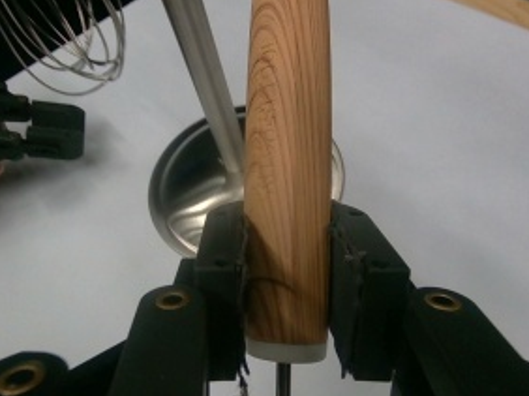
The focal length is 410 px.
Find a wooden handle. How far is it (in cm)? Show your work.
Location: (289, 92)
Opposite edges: (246, 178), (331, 178)
Size in the image = 331 − 246 = 85 px
Real size ≈ 2.0 cm
Depth = focal length × real size ÷ size in the image = 410 × 2.0 ÷ 85 = 9.6 cm
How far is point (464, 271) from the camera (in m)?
0.24
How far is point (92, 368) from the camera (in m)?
0.07
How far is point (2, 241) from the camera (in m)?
0.33
